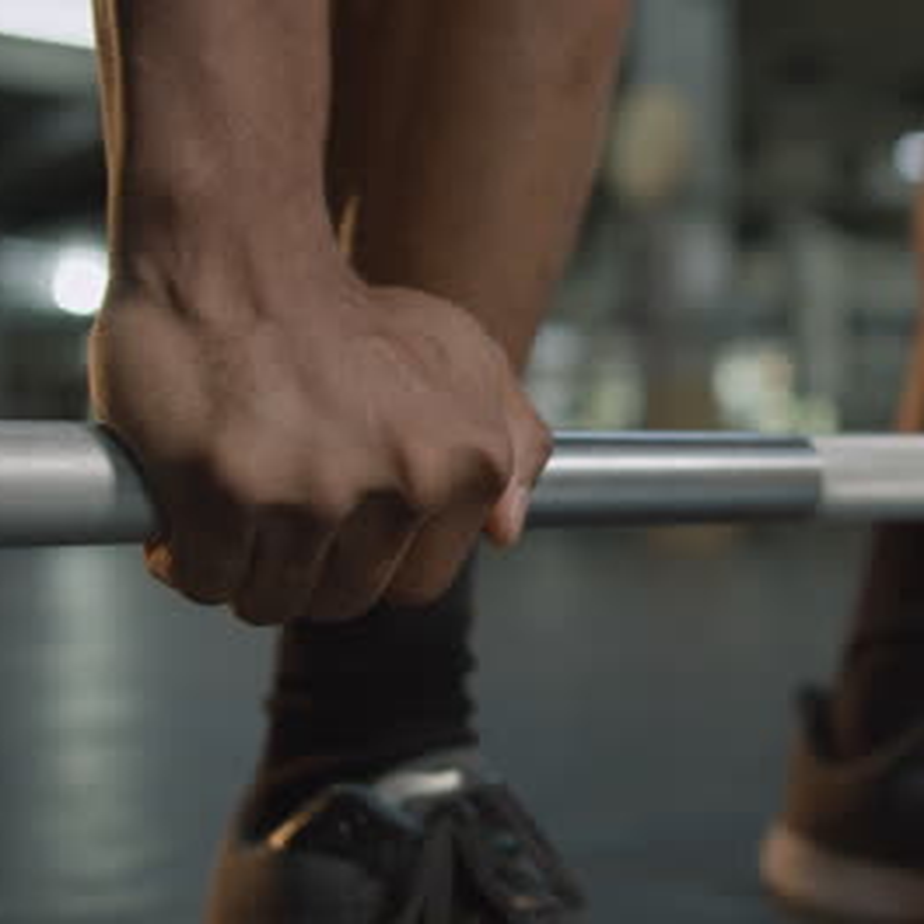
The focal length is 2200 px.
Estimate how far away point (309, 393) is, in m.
0.550
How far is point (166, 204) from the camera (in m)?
0.562
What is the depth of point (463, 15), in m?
0.630
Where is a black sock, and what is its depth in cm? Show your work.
Pixel: (362, 698)
Edge pixels: (243, 813), (470, 610)
Size in pixels = √((470 − 243)² + (813 − 610)²) = 305 px
Real size ≈ 9.5 cm
Depth = focal length × real size ÷ size in pixels = 2200 × 9.5 ÷ 305 = 68.5 cm
